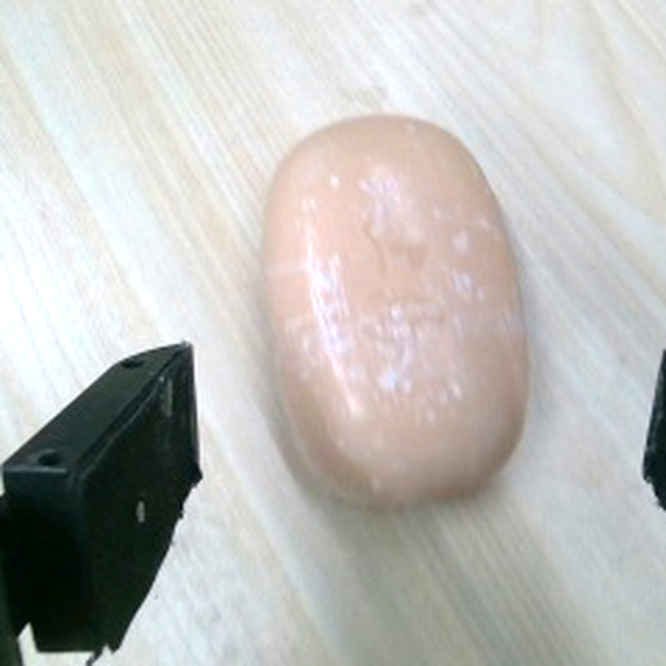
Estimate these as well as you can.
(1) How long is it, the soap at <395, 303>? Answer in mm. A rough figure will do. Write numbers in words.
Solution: eighty-nine millimetres
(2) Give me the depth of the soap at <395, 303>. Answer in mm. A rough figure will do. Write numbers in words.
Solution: one hundred twenty-nine millimetres
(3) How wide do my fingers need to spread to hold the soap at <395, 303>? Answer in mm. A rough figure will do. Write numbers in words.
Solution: fifty-seven millimetres
